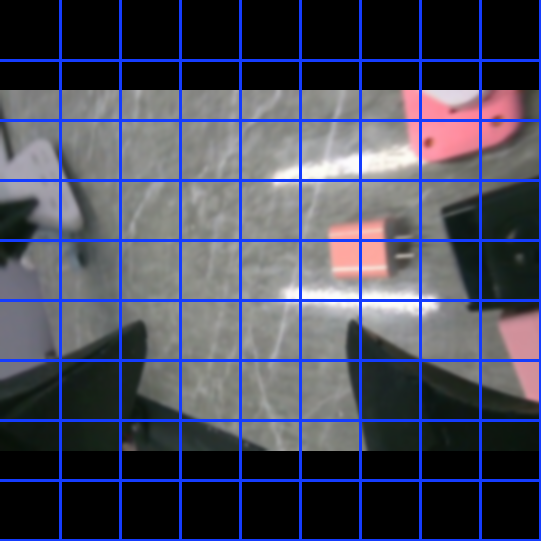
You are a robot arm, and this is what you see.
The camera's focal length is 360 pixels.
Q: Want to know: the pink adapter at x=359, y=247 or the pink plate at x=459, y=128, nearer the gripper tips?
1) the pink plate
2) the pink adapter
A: 2
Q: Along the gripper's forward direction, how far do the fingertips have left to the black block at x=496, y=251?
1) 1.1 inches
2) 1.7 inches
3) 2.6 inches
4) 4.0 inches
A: 2
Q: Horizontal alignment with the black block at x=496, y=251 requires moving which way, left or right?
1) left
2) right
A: 2
